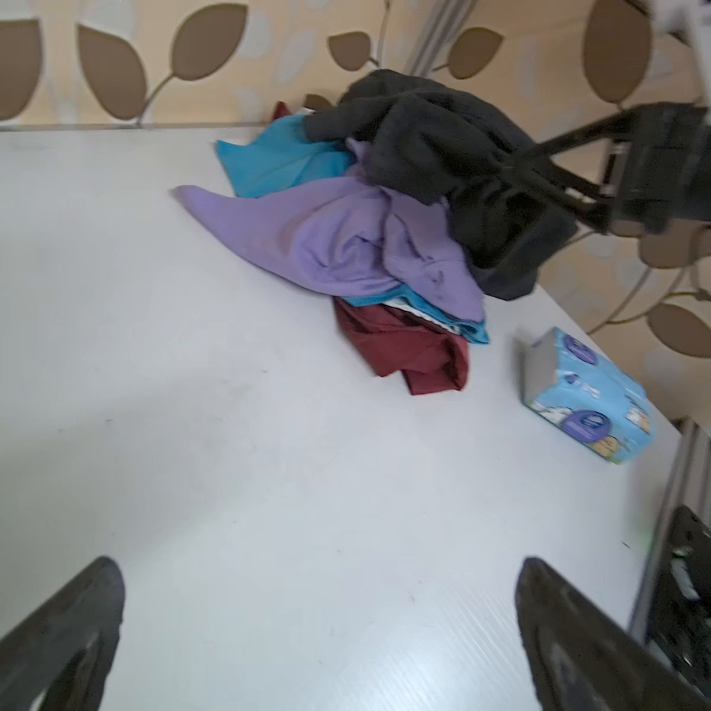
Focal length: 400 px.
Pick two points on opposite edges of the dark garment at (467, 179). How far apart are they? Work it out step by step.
Physical size ≈ 31.9 cm
Edges: (355, 83), (553, 253)
Apparent size = √((553 - 355)² + (253 - 83)²) = 261 px
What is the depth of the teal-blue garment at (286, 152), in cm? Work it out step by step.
Physical size ≈ 14.0 cm
Edges: (225, 169), (332, 141)
Apparent size = √((332 - 225)² + (169 - 141)²) = 111 px
Distance from the camera = focal length × physical size / apparent size = 400 × 14.0 / 111 = 50.5 cm
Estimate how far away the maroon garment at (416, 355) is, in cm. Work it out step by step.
Physical size ≈ 15.4 cm
Edges: (337, 319), (466, 379)
Apparent size = √((466 - 337)² + (379 - 319)²) = 142 px
Distance from the camera = focal length × physical size / apparent size = 400 × 15.4 / 142 = 43.4 cm
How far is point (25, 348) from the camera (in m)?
0.29
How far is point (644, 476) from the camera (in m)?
0.51
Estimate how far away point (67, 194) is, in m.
0.38
